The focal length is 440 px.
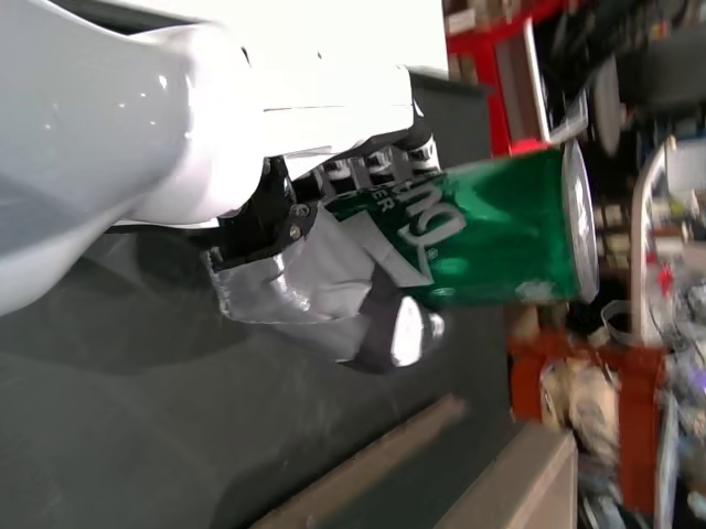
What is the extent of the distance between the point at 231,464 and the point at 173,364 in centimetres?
5.5

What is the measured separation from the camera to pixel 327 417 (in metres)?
0.237

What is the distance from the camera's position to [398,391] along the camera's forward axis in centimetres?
29.0

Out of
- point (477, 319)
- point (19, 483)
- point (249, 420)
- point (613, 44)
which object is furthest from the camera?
point (613, 44)

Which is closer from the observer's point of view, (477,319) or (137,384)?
(137,384)

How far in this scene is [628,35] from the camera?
0.893 meters

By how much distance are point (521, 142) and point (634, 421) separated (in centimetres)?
76.7

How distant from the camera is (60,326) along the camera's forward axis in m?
0.139

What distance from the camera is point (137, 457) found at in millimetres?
157

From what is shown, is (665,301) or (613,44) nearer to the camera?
(613,44)

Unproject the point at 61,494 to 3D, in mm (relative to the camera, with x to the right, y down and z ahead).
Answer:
(-98, 74, 139)

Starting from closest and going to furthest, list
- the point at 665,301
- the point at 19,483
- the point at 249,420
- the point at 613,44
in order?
the point at 19,483
the point at 249,420
the point at 613,44
the point at 665,301

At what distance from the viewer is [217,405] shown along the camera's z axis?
183 millimetres

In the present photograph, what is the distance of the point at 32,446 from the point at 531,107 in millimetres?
1081

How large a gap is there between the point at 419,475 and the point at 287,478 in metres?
0.071

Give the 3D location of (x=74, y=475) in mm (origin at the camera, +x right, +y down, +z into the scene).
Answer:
(-96, 70, 142)

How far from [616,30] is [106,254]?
1088mm

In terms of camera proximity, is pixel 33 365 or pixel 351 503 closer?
pixel 33 365

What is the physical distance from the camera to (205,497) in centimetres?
17.8

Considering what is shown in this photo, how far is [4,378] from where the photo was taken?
0.421 ft

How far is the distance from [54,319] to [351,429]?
167mm

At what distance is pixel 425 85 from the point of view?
30.9 centimetres

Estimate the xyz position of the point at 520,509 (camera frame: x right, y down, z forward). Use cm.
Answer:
(7.5, 11.7, 20.6)
